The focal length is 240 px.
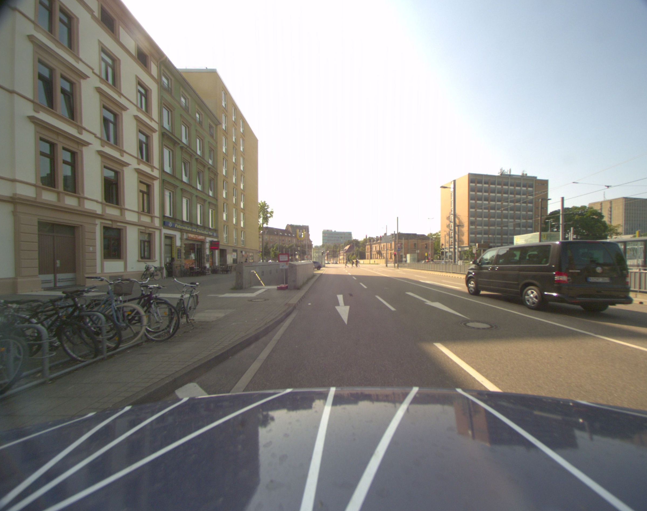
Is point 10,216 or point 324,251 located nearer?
point 10,216

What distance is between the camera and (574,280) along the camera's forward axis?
17.8ft

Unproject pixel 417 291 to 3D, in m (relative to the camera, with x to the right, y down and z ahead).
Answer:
(4.63, 1.77, 11.74)

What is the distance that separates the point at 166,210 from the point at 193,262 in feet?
17.4

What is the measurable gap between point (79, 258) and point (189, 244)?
46.6 feet

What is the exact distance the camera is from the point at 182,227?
21.7 metres

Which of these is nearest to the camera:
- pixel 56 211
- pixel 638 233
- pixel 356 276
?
pixel 56 211

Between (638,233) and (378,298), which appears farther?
(638,233)

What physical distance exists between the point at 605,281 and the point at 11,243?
19.6 m

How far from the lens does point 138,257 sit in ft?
55.3

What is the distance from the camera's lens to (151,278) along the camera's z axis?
17.4 m

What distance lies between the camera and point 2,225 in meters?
10.2

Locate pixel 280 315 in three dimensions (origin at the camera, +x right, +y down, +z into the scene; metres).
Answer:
(-1.25, 1.76, 7.18)

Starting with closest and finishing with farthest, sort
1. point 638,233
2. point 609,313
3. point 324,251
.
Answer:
point 609,313
point 638,233
point 324,251

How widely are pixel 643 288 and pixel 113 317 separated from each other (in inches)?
411

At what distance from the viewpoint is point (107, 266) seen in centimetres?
1470

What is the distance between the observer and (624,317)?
506 cm

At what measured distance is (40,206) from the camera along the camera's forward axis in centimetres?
1121

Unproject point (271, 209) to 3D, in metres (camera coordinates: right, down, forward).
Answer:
(-12.81, -11.28, 62.27)

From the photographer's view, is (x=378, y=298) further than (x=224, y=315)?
Yes

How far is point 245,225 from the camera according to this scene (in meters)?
37.0

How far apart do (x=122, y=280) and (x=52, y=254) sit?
3857 millimetres

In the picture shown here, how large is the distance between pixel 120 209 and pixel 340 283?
14364 millimetres
